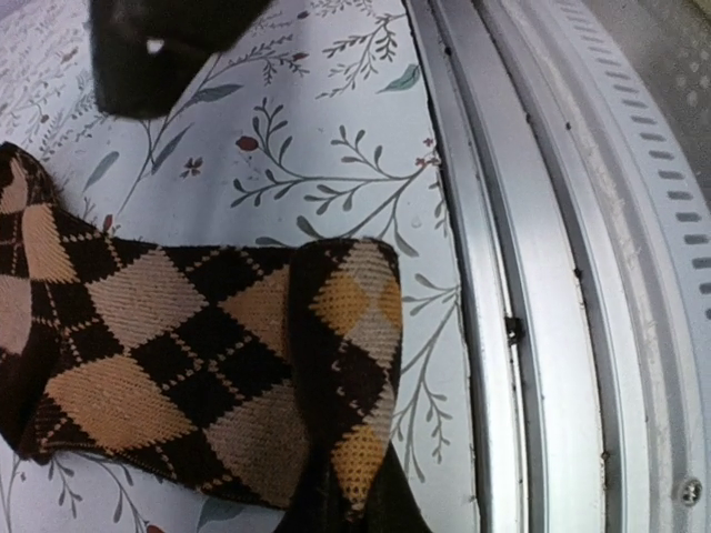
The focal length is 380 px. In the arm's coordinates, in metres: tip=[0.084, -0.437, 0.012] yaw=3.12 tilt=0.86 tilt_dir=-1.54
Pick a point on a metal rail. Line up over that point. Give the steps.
Metal rail: pixel (533, 278)
Where the gripper would land: (353, 453)
Offset right in the picture ≈ 0.060 m
Offset up in the picture ≈ 0.052 m
Picture right, in the arm's axes = (cos(yaw), sin(yaw)) = (cos(3.12), sin(3.12)) = (-1.000, 0.022)
Picture up, in the arm's axes = (-sin(yaw), cos(yaw)) = (-0.022, -1.000)
Move = offset right × picture right + offset up × picture up = 0.060 × (-1.000, 0.022) + 0.052 × (-0.022, -1.000) = (-0.061, -0.051) m
New position = tip + move = (0.084, -0.437) + (-0.061, -0.051) = (0.023, -0.488) m
Distance to move = √((-0.061)² + (-0.051)²) = 0.080 m
Already lined up (within 0.02 m)? 0.080 ≥ 0.02, so no
